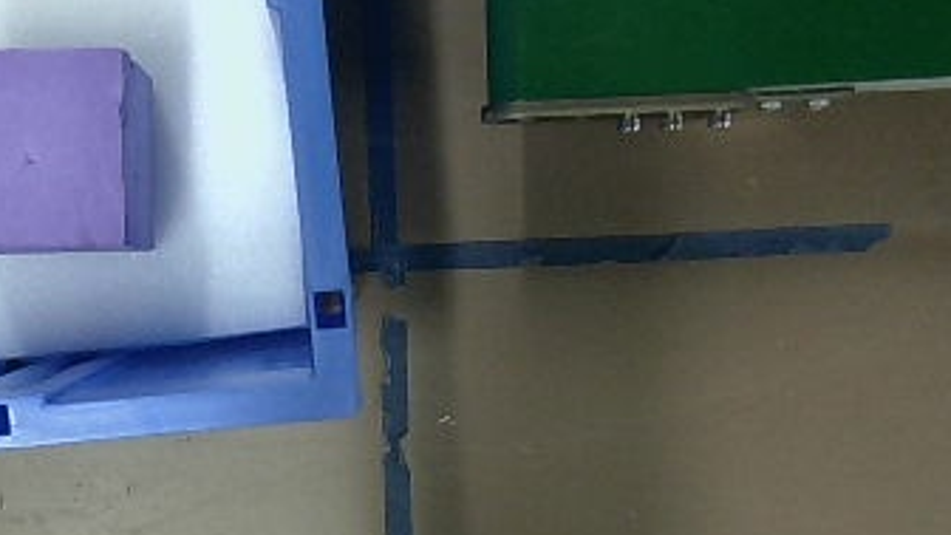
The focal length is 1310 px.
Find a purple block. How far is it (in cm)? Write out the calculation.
Location: (38, 134)
Endpoints: (37, 53), (41, 251)
Size in the image = √((41 − 37)² + (251 − 53)²) = 198 px
Real size ≈ 5.8 cm
Depth = focal length × real size / size in the image = 1310 × 5.8 / 198 = 38.4 cm
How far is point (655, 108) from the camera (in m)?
0.399
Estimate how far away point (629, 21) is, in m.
0.394
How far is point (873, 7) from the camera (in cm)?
39.1
